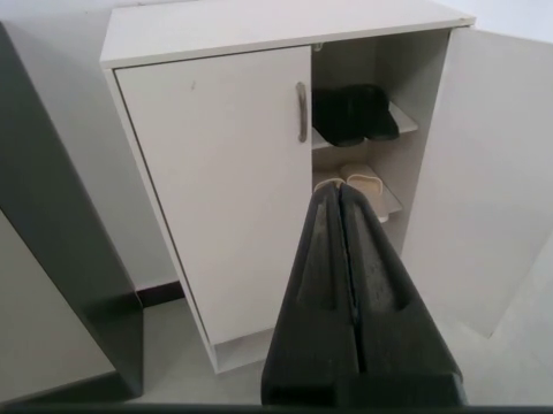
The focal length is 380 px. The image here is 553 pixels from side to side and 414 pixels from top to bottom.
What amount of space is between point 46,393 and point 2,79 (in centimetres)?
56.8

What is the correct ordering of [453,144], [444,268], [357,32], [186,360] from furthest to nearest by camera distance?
1. [186,360]
2. [444,268]
3. [453,144]
4. [357,32]

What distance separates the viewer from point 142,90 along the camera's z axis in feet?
1.432

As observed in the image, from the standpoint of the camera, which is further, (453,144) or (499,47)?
(453,144)

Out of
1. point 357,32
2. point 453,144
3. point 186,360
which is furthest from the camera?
point 186,360

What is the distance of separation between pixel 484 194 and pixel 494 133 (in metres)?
0.106

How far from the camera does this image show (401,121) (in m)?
0.661

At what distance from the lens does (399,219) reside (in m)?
0.780

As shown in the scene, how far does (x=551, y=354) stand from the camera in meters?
0.857

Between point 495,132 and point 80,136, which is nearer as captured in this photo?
point 495,132

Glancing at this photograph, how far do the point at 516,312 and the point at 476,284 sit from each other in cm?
38.3

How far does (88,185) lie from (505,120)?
29.42 inches

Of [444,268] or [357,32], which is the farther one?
[444,268]

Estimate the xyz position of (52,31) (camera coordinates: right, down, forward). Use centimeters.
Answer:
(-34.1, -26.8, 61.1)

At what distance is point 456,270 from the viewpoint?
0.698 metres

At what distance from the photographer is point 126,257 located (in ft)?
3.022

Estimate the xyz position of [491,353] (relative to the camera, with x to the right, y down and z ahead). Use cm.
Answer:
(51.6, 35.4, 86.7)

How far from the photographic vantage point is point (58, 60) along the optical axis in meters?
0.638

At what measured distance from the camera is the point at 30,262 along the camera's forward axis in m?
0.541

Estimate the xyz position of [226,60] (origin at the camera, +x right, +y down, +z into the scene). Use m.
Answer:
(-0.056, -0.166, 0.438)

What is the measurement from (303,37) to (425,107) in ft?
0.895

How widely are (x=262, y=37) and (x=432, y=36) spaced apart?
275 mm

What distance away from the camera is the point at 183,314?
3.286 ft
